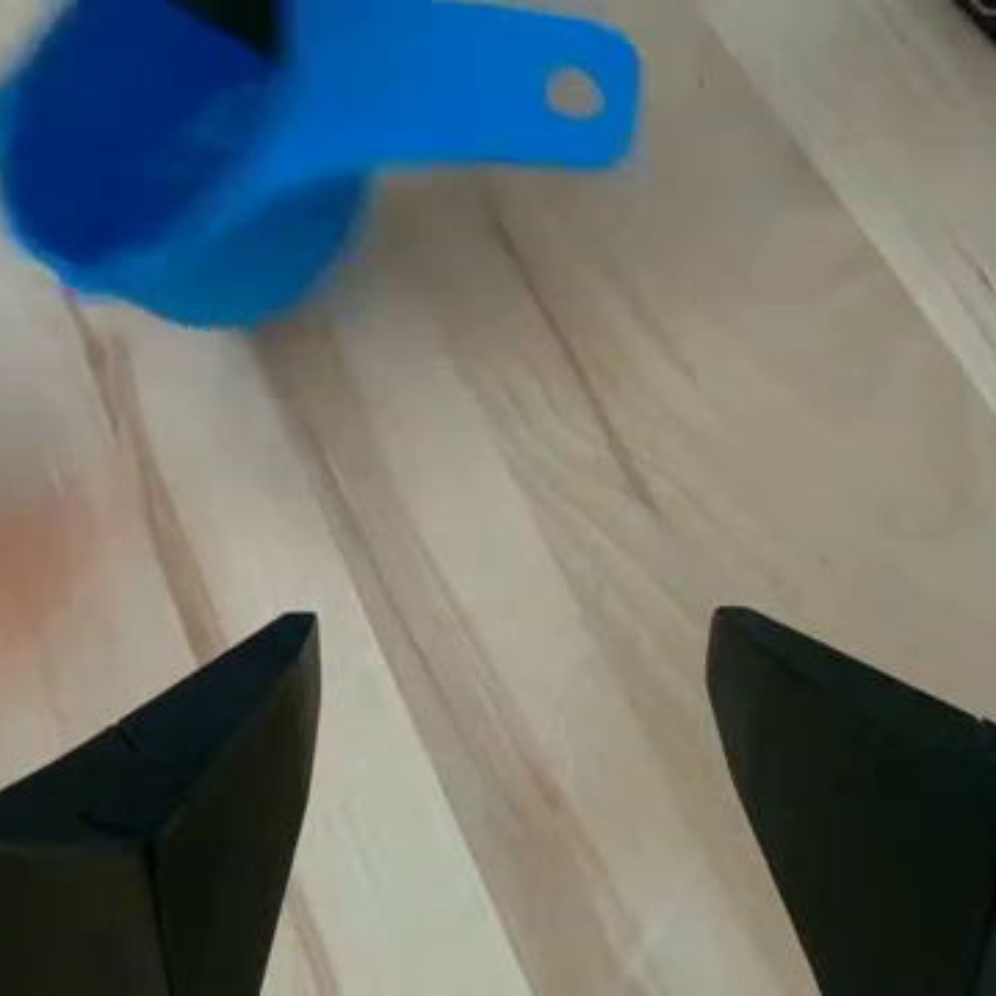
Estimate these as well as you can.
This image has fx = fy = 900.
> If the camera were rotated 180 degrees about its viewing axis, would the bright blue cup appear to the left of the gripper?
No.
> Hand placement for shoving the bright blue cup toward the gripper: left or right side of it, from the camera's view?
Left.
